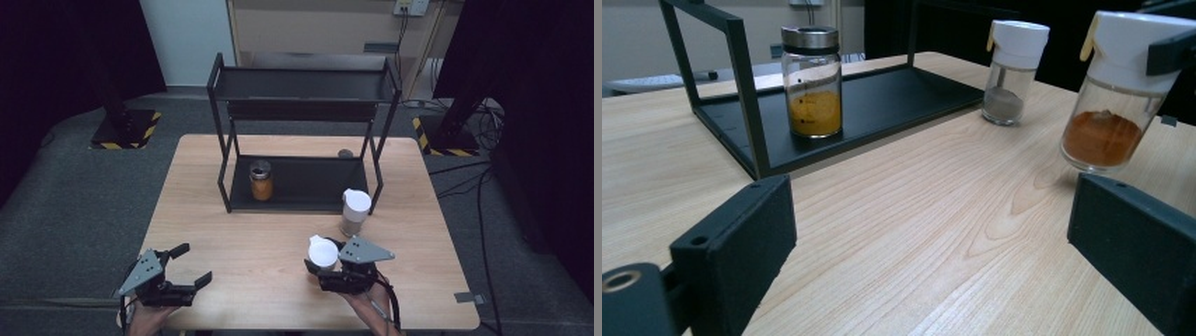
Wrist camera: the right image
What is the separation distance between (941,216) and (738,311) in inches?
7.93

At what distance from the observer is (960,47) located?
44.11 inches

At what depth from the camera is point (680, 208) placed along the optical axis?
0.24 metres

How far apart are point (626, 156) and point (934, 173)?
11.79 inches

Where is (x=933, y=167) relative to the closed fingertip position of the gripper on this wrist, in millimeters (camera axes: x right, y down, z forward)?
(26, -9, 206)

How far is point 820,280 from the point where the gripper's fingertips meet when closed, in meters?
0.12

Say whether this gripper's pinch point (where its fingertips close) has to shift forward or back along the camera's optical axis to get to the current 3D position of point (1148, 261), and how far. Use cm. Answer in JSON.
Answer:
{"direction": "back", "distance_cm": 4.0}

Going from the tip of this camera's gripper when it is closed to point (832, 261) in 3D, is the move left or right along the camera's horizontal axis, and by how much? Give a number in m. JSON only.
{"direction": "left", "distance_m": 0.055}

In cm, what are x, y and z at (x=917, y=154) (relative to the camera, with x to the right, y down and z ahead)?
(2.1, -1.5, 33.8)

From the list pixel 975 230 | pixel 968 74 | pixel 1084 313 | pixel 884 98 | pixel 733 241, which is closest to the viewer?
pixel 733 241

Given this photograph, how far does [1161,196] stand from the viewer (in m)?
0.31

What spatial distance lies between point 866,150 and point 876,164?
0.03 meters

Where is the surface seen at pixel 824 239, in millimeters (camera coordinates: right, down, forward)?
(-54, 52, 221)

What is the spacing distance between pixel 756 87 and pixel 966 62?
47.9cm

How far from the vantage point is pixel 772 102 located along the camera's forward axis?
1.328 feet

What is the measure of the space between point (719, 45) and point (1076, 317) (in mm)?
1737

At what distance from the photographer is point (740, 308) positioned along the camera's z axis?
6.7 cm

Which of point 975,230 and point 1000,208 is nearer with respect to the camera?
point 975,230

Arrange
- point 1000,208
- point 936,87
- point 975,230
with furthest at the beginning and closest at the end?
point 936,87 > point 1000,208 > point 975,230

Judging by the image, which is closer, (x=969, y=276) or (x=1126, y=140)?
(x=969, y=276)

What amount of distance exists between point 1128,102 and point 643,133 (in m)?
0.47

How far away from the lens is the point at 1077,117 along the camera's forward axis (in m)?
0.28

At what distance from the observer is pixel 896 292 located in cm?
19.0

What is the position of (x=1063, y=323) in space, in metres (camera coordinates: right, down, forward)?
(0.099, 0.093, 0.182)

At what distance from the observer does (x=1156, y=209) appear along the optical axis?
0.244ft

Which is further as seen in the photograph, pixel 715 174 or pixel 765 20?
pixel 765 20

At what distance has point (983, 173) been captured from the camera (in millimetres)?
317
